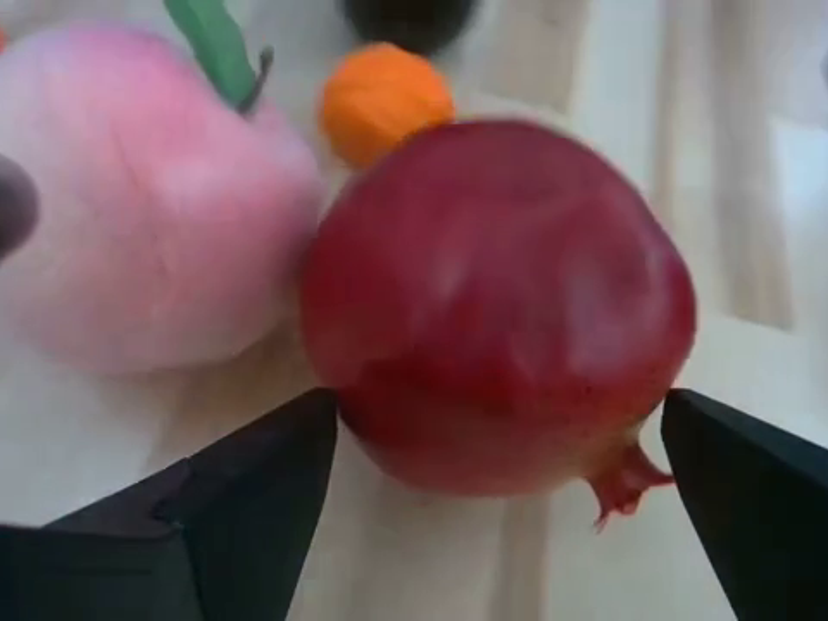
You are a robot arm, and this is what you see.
The lateral correction needed for the pink peach at <145, 225> is to the left.
To be in line with the red round fruit at <497, 311>, the fingertips should slide 0.4cm to the left.
The distance between the camera and the red round fruit at <497, 311> comes out to 8.5cm.
